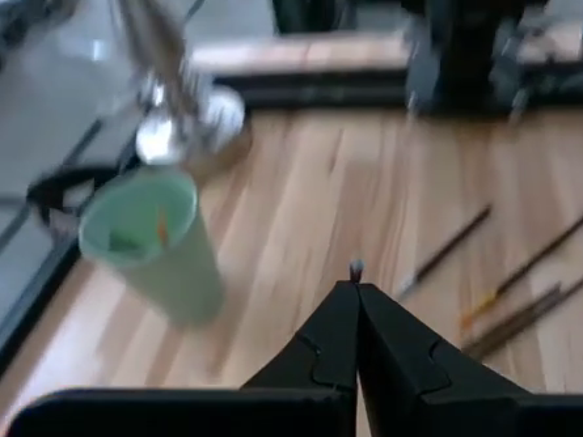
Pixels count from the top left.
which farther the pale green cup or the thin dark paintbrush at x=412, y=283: The thin dark paintbrush.
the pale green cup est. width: 67 mm.
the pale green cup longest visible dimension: 106 mm.
